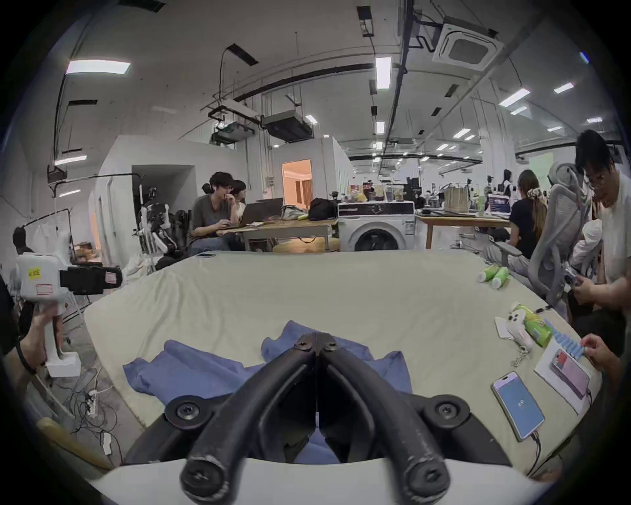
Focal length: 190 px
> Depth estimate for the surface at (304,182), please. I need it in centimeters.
Around 649.3cm.
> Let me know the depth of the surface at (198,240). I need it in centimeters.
149.1cm from the camera.
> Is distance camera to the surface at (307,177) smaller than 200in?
No.
